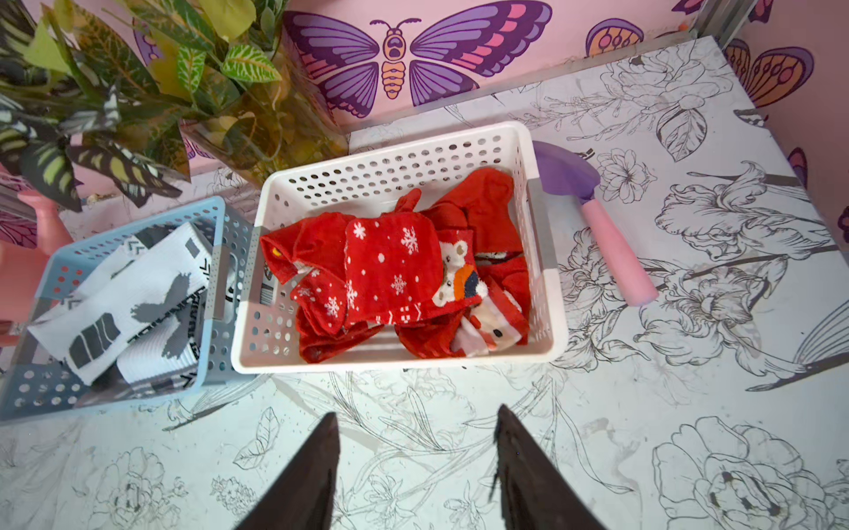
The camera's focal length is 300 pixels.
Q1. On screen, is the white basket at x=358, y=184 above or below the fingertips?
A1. The white basket at x=358, y=184 appears above the fingertips in the picture.

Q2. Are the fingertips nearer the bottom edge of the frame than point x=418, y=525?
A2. No.

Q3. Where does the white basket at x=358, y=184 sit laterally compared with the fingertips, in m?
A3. Around 0.073 meters left.

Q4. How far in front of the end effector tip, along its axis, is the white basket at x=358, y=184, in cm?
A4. The white basket at x=358, y=184 is 29.8 centimeters ahead.

